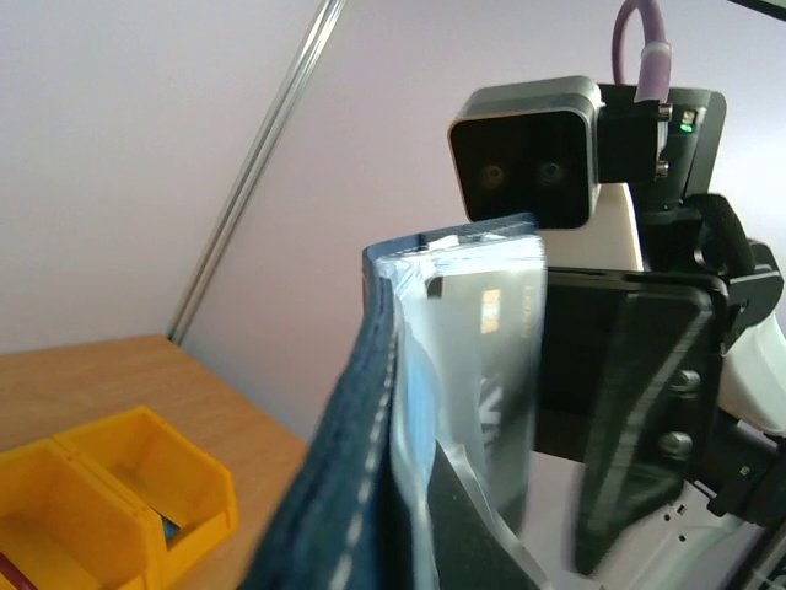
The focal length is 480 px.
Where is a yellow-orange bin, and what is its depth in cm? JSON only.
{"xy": [145, 461], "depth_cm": 57.0}
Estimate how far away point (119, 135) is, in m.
0.648
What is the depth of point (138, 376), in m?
0.764
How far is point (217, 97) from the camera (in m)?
0.761
